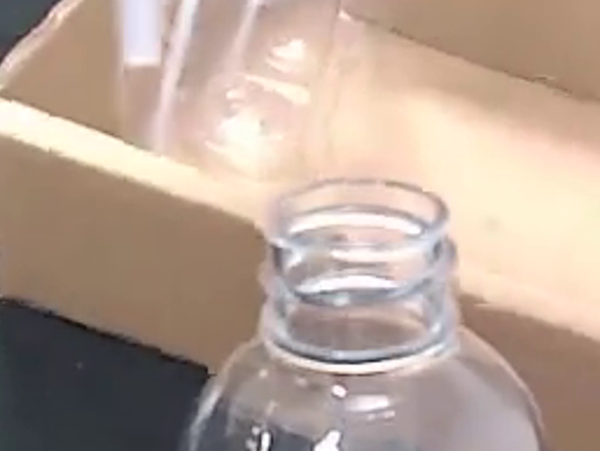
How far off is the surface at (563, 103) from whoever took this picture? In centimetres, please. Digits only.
31.3
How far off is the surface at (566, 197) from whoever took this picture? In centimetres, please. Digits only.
28.6
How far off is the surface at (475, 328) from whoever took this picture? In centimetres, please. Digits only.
20.0
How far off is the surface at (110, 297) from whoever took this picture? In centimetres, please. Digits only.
22.9
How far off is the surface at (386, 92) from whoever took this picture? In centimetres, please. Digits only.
30.4
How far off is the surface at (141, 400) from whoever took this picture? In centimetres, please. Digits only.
22.5
